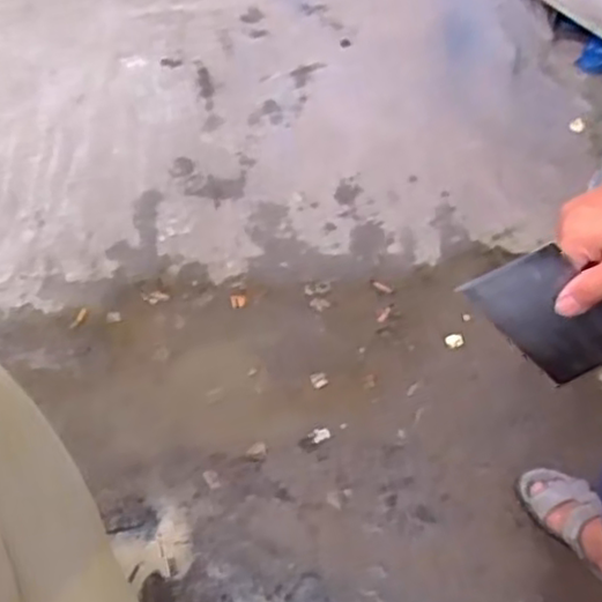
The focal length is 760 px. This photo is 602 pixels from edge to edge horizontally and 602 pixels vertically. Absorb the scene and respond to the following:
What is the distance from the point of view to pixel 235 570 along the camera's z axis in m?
1.258

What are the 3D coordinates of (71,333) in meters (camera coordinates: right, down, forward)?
(-0.493, 0.071, 1.607)

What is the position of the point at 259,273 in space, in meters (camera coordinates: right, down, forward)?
(-0.093, -0.058, 1.683)

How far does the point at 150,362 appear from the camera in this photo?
1.547m

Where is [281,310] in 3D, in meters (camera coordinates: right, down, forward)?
(-0.043, 0.022, 1.631)

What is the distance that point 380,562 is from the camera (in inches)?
49.61

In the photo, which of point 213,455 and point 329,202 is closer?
point 213,455

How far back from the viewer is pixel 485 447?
4.609 feet

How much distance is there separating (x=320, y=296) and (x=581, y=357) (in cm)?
105.9

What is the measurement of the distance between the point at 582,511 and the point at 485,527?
0.540 ft

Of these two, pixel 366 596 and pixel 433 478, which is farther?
pixel 433 478

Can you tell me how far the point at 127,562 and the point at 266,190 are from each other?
91.4cm

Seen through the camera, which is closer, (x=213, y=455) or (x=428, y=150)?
(x=213, y=455)

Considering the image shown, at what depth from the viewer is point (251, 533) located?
1.303 metres

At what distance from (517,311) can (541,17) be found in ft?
5.863

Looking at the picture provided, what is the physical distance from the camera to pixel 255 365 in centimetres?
152.3

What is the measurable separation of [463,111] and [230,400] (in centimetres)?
95.0

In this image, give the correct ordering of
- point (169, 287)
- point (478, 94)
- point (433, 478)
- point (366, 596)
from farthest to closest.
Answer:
point (478, 94) > point (169, 287) > point (433, 478) > point (366, 596)

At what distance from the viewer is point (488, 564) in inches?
49.47

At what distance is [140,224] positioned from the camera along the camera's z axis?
177.0cm

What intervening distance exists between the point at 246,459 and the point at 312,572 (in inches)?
9.74

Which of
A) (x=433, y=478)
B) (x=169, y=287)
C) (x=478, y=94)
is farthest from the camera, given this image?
(x=478, y=94)

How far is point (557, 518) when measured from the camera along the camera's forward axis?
4.101 feet
